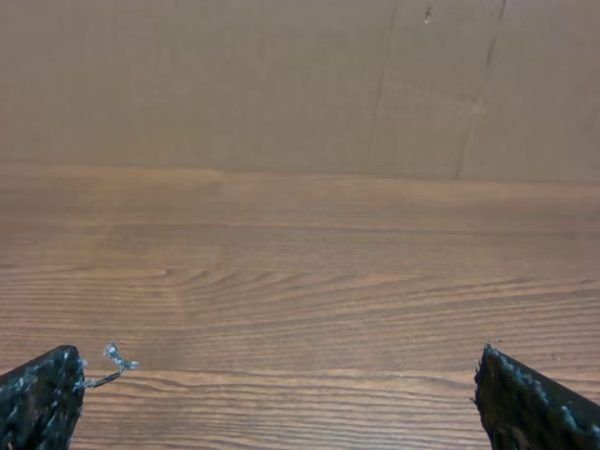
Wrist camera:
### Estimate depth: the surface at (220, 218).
approximately 48.9 centimeters

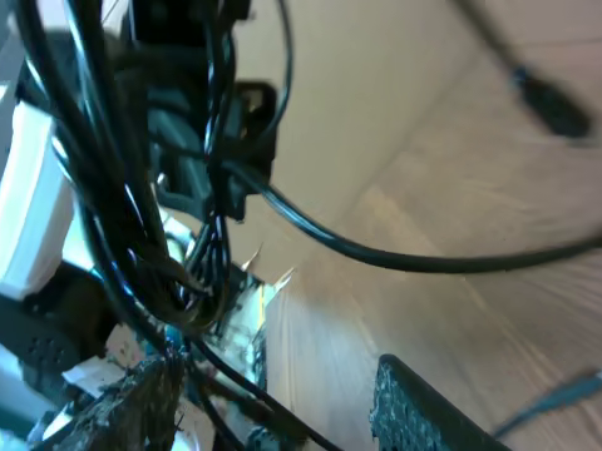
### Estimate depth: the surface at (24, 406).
approximately 378.7 centimeters

